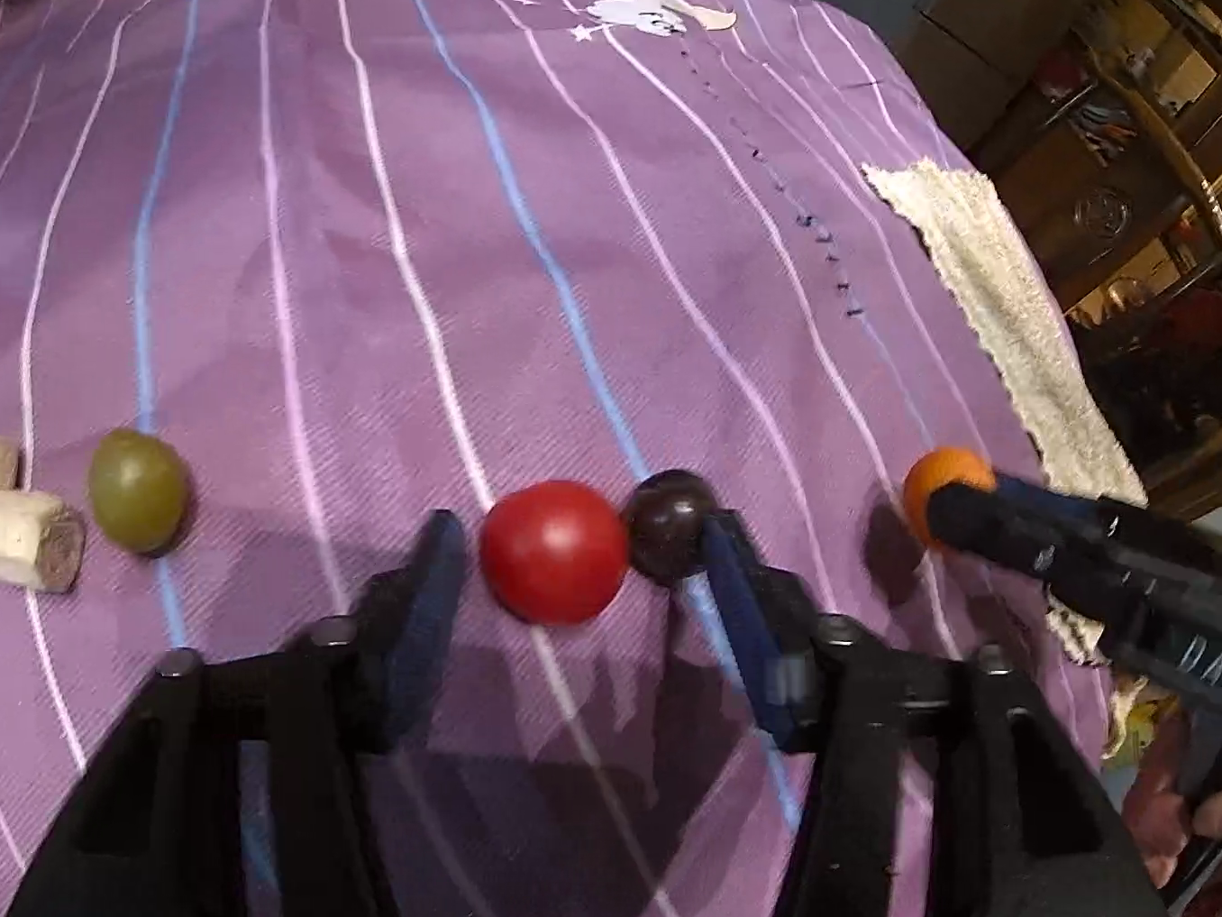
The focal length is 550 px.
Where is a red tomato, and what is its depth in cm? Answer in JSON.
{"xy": [553, 551], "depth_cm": 10.5}
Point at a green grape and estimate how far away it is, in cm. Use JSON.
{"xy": [138, 500], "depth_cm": 8.6}
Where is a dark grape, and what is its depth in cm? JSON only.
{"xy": [669, 520], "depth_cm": 12.2}
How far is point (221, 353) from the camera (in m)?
0.12
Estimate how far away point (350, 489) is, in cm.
11.9
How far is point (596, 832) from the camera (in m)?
0.10
